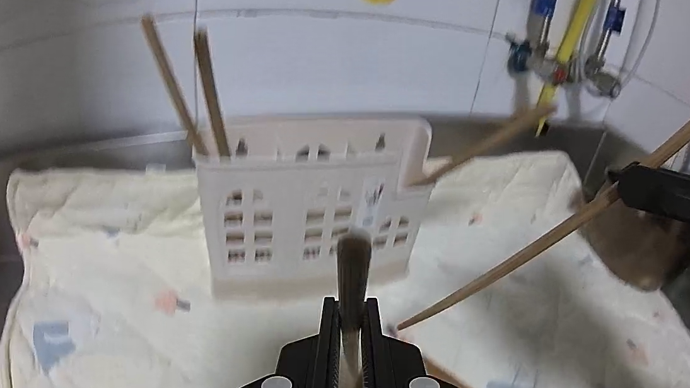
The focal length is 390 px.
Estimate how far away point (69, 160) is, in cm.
29.4
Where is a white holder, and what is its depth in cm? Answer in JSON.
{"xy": [309, 207], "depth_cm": 28.7}
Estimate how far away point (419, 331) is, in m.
0.328
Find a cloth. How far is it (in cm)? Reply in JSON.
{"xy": [127, 296], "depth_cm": 30.1}
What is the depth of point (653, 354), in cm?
31.2
